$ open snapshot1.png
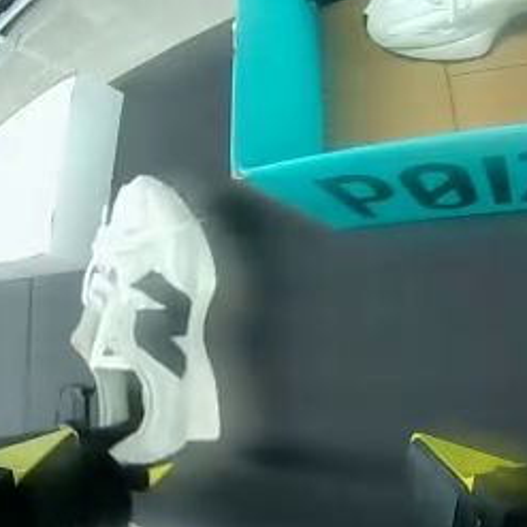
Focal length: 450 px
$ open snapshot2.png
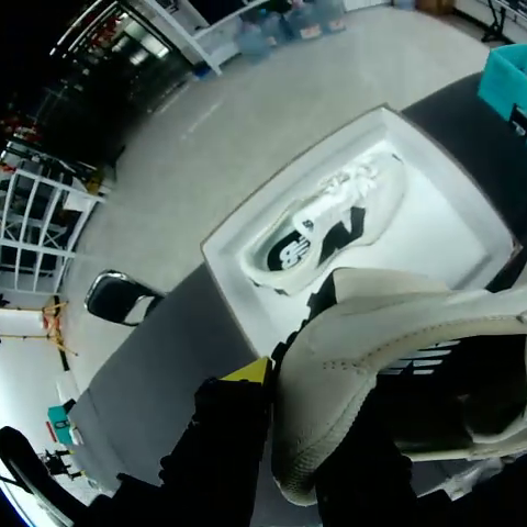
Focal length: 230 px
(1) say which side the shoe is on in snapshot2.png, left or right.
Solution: right
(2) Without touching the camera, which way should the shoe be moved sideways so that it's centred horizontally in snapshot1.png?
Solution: right
